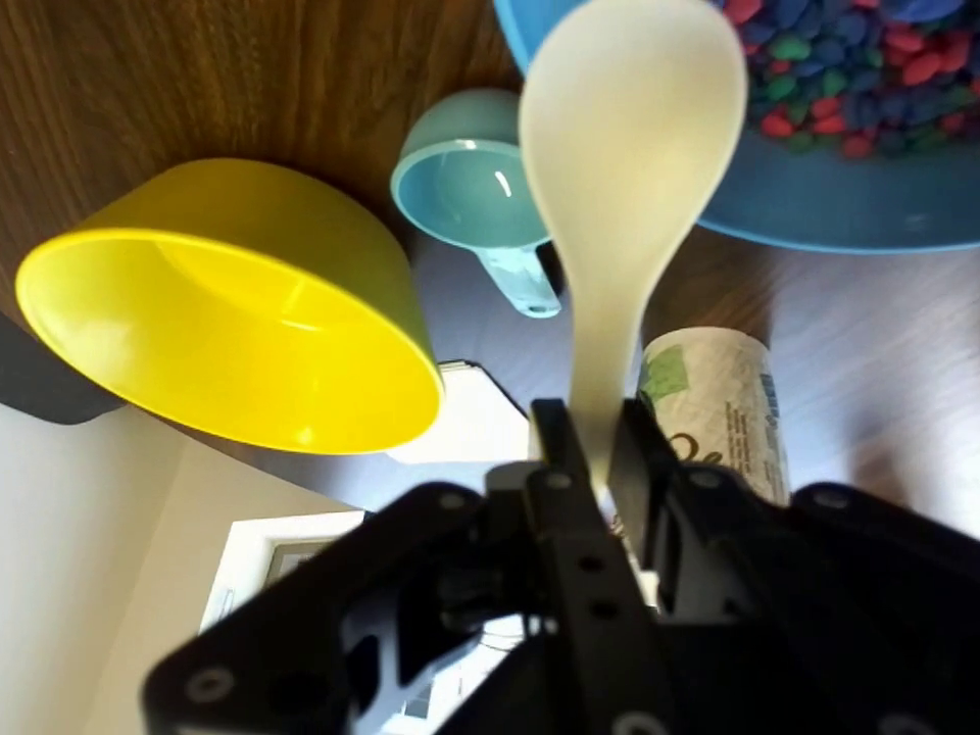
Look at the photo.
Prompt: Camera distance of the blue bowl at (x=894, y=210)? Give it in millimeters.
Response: Approximately 189 millimeters.

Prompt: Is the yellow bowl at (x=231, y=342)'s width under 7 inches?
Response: yes

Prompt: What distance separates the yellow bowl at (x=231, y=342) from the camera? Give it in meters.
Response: It's roughly 0.391 meters from the lens.

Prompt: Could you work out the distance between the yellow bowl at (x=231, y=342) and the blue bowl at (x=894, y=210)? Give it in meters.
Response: About 0.305 meters.

